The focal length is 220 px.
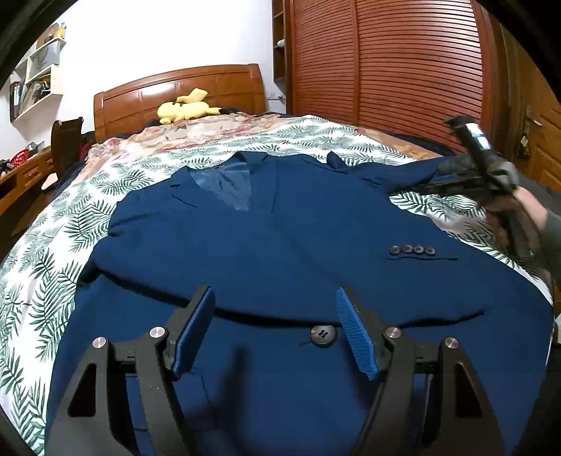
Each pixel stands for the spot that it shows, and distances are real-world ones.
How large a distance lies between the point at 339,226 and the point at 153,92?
1.795m

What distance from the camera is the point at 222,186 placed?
398 millimetres

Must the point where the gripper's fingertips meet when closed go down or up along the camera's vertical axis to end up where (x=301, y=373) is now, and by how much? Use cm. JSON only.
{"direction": "down", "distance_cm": 5.5}

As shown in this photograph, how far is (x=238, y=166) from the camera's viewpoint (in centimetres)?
47.0

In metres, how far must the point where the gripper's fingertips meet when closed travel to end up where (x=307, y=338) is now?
0.048

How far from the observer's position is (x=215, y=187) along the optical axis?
1.313 feet

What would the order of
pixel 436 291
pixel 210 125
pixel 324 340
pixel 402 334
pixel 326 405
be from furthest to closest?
1. pixel 210 125
2. pixel 436 291
3. pixel 324 340
4. pixel 326 405
5. pixel 402 334

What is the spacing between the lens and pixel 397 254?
0.213 meters

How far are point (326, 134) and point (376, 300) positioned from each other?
710 mm

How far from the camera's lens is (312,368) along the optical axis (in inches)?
4.86

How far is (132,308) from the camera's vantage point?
165 mm

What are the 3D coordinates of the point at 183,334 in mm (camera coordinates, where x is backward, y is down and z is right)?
(-71, 37, -35)

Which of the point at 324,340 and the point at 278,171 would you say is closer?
the point at 324,340

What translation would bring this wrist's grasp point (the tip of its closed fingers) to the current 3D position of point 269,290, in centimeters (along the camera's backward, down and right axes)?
(-5.5, 1.2, -0.4)

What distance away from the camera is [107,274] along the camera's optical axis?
0.198 meters

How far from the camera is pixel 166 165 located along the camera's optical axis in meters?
0.573

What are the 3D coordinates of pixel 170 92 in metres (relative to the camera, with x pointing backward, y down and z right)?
(-1.275, -1.131, -0.815)

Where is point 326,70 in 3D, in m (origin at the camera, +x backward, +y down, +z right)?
(-1.011, -1.015, 0.314)

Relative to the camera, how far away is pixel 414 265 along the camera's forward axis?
0.645 ft

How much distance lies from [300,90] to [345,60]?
52.2cm

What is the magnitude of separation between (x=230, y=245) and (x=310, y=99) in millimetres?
1413

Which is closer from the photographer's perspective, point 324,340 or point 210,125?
point 324,340

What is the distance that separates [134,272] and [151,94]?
5.695 feet

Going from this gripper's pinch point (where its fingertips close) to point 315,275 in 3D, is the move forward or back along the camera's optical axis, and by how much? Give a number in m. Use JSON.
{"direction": "forward", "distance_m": 0.068}

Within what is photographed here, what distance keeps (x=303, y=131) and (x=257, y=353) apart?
84.3 centimetres

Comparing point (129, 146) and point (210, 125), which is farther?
point (210, 125)

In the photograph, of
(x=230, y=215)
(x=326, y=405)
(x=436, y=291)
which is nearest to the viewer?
(x=326, y=405)
